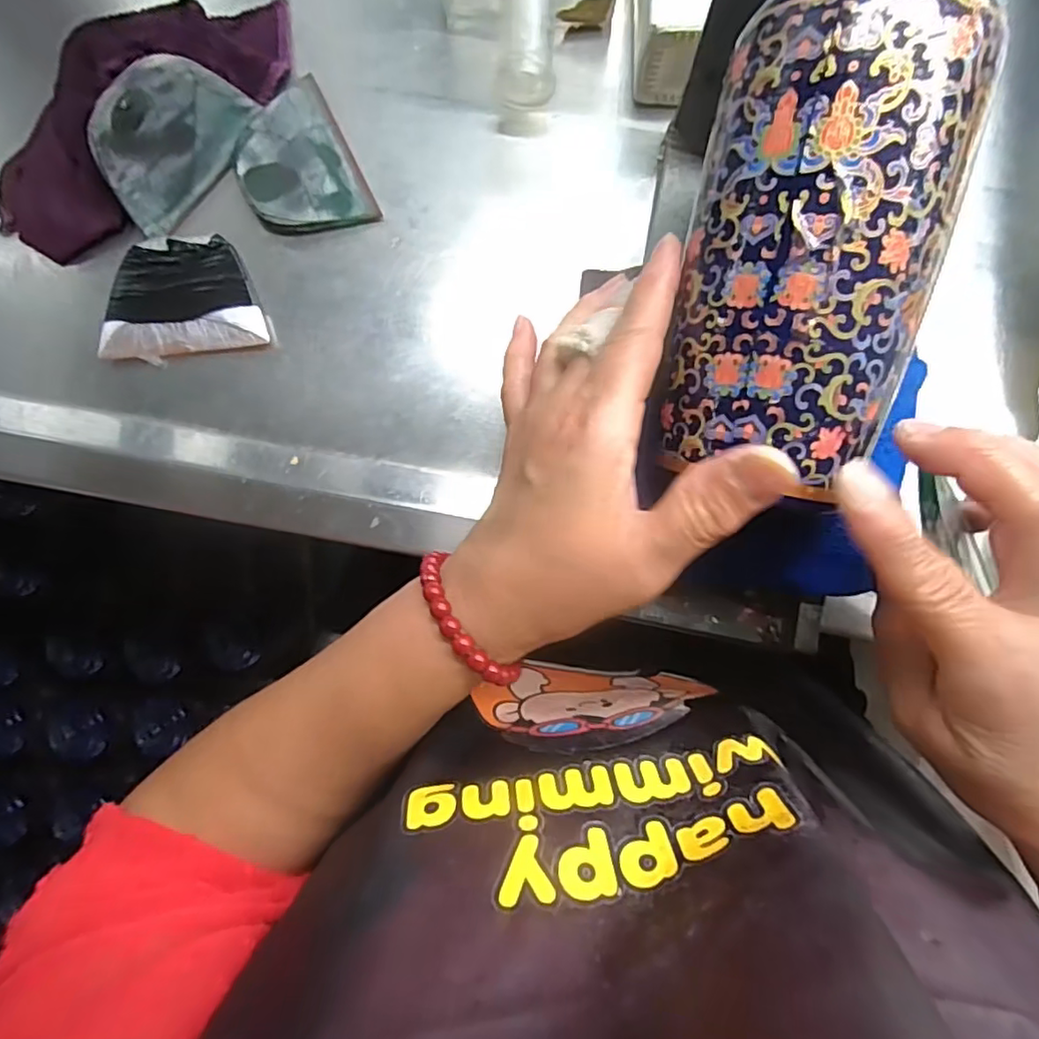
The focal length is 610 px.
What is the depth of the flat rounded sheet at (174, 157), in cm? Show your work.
Endpoints: (239, 90), (128, 216)
Physical size ≈ 8.6 cm
Size in pixels = √((239 - 128)² + (216 - 90)²) = 168 px
Distance = focal length · physical size / size in pixels = 610 · 8.6 / 168 = 31.2 cm
